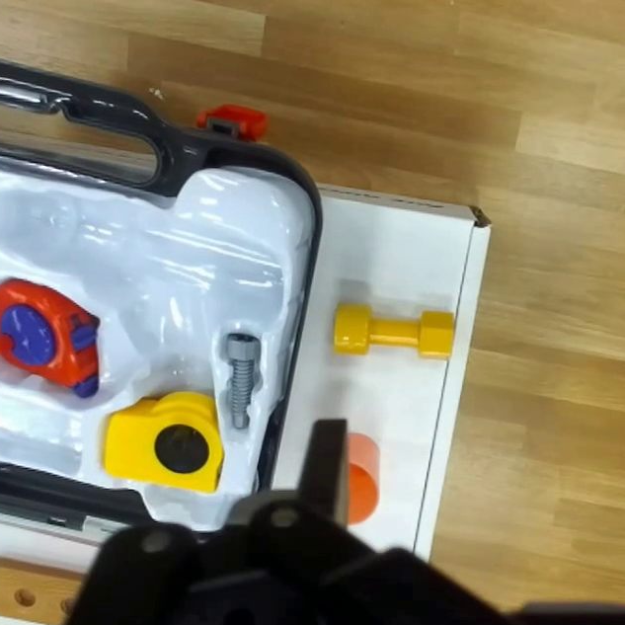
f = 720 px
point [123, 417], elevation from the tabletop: 6.5 inches
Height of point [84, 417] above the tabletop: 6.4 inches
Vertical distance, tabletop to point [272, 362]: 6.4 inches
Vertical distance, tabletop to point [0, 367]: 6.0 inches
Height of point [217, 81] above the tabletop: 0.0 inches
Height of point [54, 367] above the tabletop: 6.0 inches
